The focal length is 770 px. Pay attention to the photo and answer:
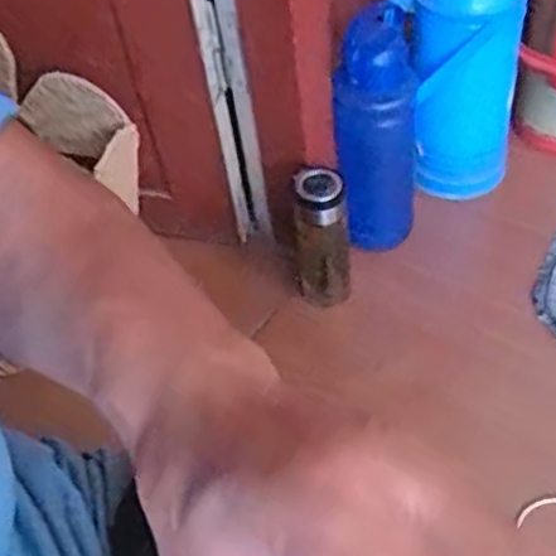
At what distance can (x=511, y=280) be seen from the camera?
103.9cm

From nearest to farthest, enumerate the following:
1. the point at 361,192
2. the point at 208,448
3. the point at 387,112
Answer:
the point at 208,448 < the point at 387,112 < the point at 361,192

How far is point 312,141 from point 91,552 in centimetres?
63.6

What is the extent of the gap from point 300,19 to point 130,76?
20.6 centimetres

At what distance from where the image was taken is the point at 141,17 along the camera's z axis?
2.887 feet

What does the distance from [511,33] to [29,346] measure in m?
0.797

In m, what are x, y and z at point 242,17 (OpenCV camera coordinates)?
(-0.030, -0.267, 0.872)

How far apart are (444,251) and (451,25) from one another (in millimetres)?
298

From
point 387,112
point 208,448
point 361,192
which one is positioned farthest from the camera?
point 361,192

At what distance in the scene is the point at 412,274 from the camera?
41.84 inches

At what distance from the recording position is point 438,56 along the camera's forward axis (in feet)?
3.171

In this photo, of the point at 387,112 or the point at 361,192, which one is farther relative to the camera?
the point at 361,192

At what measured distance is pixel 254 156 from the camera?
987 mm

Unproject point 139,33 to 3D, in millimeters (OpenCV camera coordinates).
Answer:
(-136, -249, 892)

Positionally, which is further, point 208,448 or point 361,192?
point 361,192

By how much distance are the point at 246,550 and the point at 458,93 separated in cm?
91.6

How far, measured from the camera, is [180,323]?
0.274m

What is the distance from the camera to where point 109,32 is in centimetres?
89.2

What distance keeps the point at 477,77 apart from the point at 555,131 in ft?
0.807

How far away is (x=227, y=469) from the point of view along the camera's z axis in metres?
0.200

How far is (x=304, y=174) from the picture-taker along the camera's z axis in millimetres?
903

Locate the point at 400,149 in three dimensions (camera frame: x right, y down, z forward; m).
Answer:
(0.149, -0.152, 0.946)
